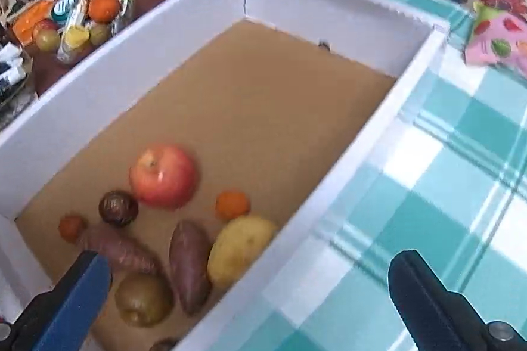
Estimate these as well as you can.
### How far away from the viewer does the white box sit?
39.2 centimeters.

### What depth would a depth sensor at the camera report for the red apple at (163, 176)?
33.7 centimeters.

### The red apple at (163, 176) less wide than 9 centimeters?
Yes.

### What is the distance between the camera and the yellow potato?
27.7 centimeters.

